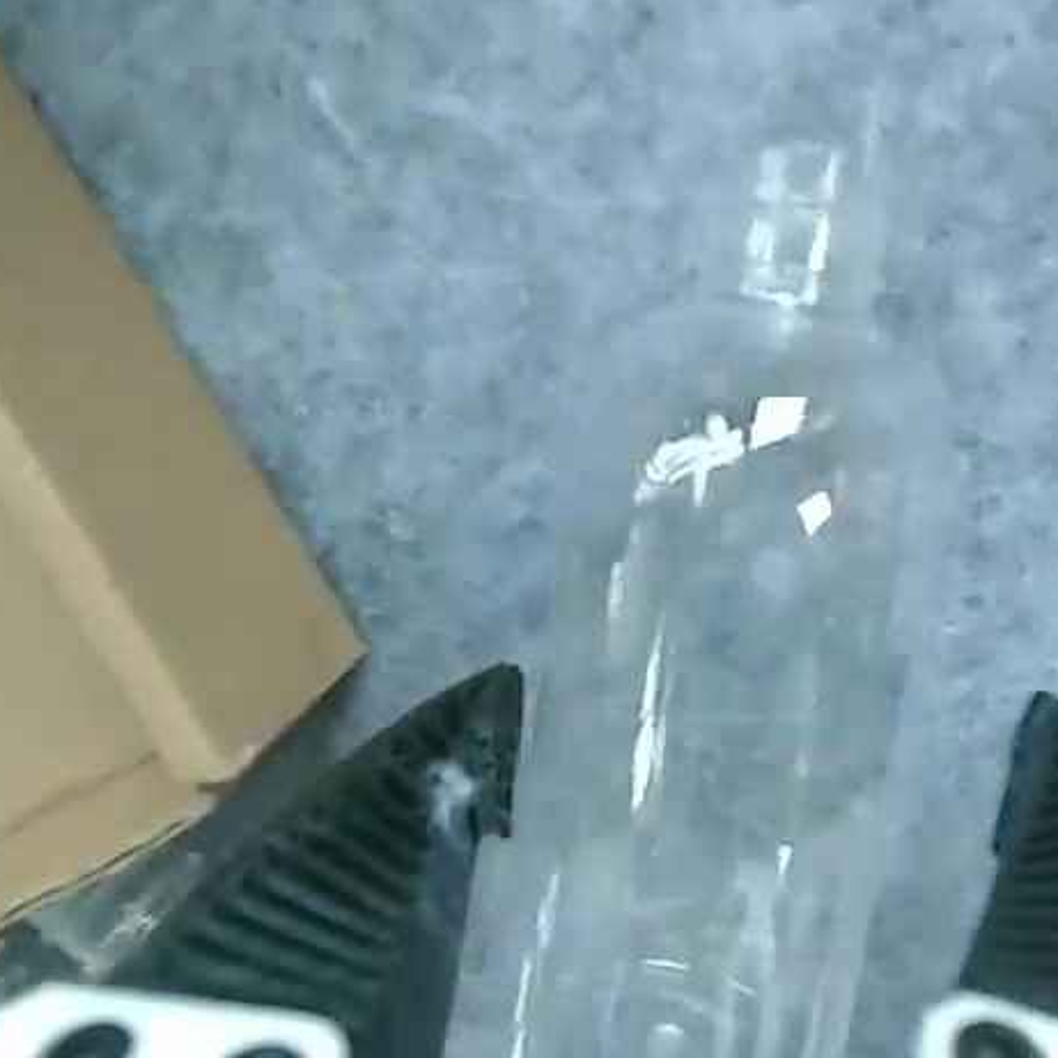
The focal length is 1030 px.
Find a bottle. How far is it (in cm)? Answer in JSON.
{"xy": [671, 907], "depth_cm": 14.5}
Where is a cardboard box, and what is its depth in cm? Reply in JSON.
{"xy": [99, 616], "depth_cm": 10.1}
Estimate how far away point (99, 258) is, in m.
0.13
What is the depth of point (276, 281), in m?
0.13
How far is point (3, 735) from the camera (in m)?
0.15
